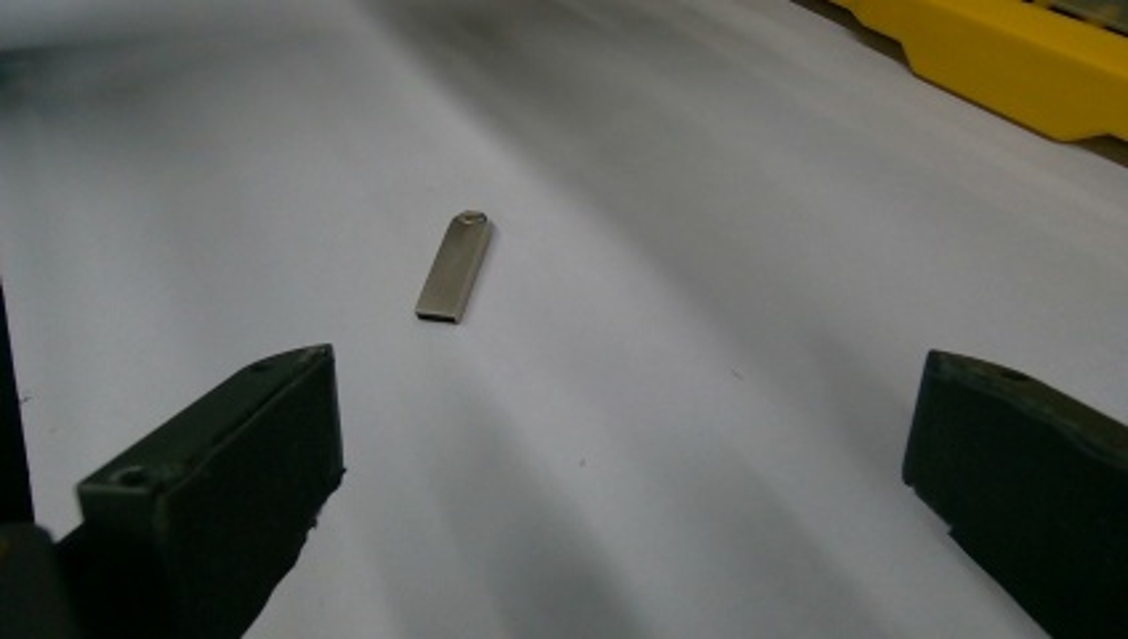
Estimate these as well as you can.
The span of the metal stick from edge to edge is 14 mm.
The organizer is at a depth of 168 mm.
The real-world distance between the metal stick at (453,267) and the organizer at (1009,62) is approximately 173 mm.
